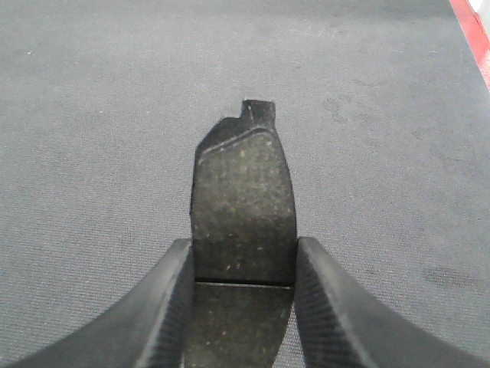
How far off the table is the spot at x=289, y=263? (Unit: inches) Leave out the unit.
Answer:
7.3
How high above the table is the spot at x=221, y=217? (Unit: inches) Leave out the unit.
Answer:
7.8
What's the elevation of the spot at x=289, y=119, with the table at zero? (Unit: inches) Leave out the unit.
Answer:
0.0
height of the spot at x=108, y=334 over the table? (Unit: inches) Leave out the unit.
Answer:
8.9
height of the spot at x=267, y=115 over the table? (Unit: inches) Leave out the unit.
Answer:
8.3
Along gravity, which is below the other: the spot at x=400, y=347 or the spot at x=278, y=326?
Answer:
spot at x=278, y=326
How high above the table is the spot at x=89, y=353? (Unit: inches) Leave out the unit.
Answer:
9.1
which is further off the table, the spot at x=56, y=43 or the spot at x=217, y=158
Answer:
spot at x=217, y=158
